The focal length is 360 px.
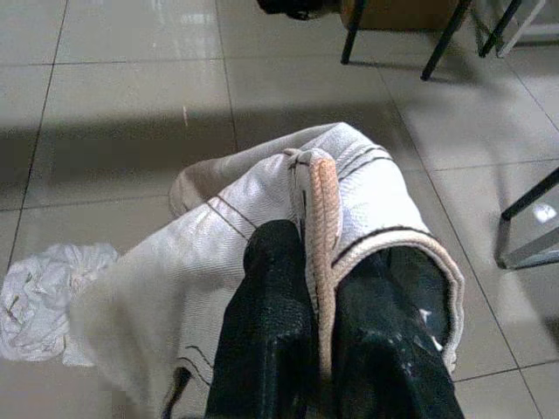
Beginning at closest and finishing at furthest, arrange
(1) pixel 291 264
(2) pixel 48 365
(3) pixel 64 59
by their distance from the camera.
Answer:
(1) pixel 291 264, (2) pixel 48 365, (3) pixel 64 59

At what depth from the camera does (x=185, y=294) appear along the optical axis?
12.2 cm

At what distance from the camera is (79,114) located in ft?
3.21

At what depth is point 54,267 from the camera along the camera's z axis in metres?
0.75

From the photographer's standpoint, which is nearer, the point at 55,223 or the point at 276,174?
the point at 276,174

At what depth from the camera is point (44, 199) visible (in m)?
0.86

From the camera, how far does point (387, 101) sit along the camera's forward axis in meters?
1.13

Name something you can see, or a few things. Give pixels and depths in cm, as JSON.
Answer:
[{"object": "crumpled white cloth", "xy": [39, 302], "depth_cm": 71.0}]

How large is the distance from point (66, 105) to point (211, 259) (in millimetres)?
1091

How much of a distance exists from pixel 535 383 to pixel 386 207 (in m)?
0.98

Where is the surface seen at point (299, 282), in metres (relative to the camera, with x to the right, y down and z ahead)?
(0.003, 0.013, 0.064)

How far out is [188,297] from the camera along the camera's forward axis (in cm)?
12.1

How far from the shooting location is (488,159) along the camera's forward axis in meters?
1.05

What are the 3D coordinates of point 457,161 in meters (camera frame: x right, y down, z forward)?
(0.524, -0.150, 1.038)

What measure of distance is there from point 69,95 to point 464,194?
115.7 centimetres

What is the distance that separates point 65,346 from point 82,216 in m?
0.30

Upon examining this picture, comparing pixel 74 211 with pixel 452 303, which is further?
pixel 74 211

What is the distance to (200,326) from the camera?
0.12m
